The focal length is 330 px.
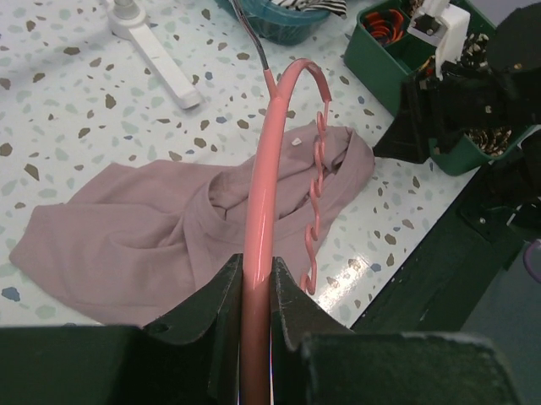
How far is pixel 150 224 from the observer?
0.381m

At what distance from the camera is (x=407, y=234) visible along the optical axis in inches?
19.08

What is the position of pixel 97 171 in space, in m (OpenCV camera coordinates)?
(-0.231, -0.043, 0.423)

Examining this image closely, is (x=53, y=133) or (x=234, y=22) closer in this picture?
(x=53, y=133)

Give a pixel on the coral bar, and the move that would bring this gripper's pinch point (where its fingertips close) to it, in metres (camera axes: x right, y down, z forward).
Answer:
(258, 228), offset (0.002, -0.016, -0.025)

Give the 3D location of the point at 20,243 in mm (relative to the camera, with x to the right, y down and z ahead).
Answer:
(-286, 43, 365)

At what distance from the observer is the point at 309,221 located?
0.443 metres

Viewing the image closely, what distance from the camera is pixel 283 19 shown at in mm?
475

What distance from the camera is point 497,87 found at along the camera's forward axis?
1.027 feet

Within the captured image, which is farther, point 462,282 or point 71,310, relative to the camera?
point 462,282

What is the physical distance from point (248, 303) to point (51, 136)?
1.449ft

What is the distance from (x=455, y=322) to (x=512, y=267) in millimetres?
143

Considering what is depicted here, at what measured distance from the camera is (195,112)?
482 mm

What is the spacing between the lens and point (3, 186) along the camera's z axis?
15.52 inches

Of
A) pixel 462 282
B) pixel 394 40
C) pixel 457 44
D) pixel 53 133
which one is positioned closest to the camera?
pixel 457 44

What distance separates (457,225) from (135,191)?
46.8 centimetres

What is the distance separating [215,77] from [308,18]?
164 mm

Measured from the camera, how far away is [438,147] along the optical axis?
1.240ft
